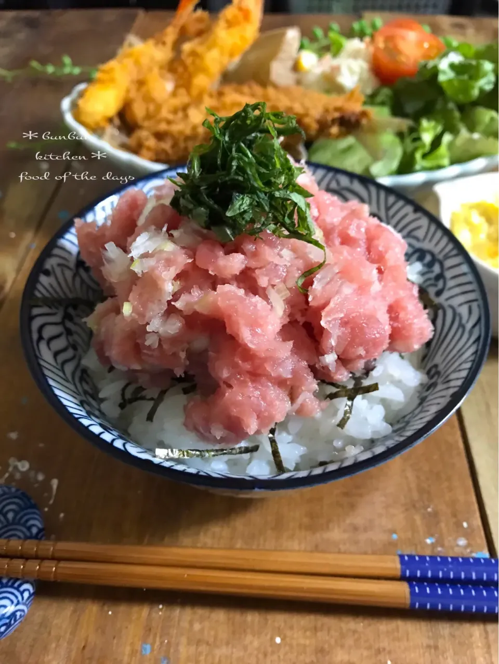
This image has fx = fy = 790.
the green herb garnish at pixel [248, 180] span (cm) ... 5.2
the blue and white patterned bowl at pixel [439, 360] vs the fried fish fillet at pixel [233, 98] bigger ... blue and white patterned bowl
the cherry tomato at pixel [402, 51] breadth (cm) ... 2.5
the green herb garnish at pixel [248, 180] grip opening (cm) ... 3.6
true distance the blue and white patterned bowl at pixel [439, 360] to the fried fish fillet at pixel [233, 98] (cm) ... 13.5
